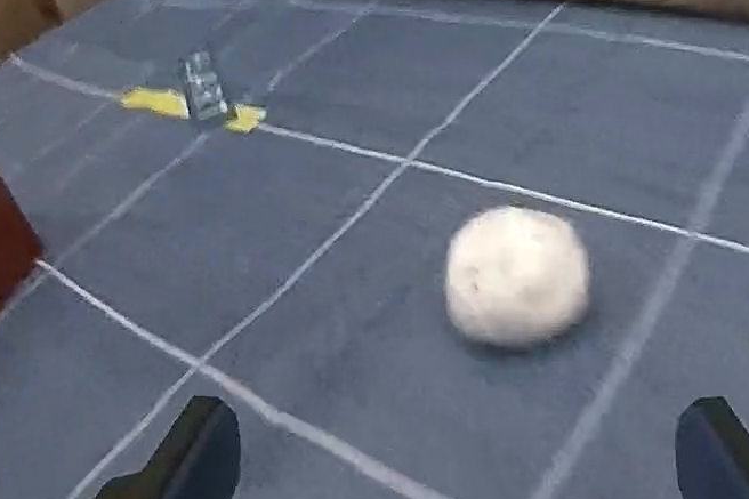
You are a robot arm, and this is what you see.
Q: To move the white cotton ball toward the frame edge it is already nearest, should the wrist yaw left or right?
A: left
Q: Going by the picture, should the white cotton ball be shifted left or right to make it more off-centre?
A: right
